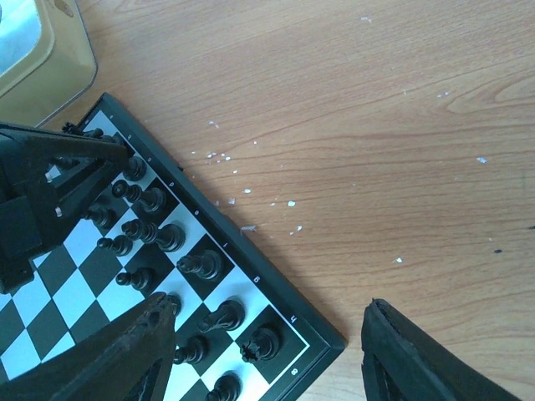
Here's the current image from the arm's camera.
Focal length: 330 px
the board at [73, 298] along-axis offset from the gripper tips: 4.3 in
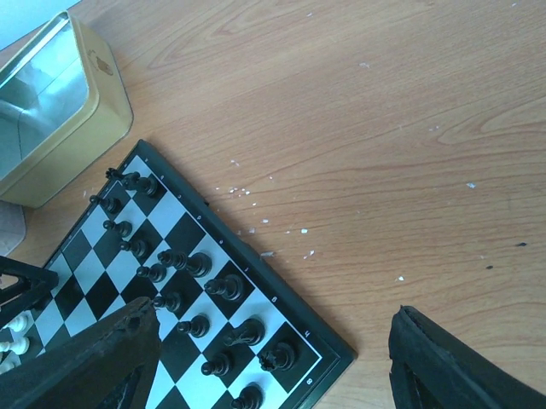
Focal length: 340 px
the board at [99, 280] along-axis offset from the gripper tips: 6.5 in
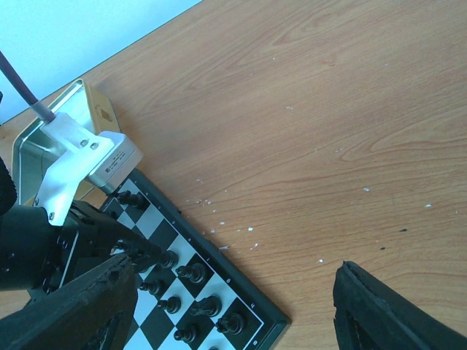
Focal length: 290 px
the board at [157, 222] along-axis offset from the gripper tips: 7.7 in
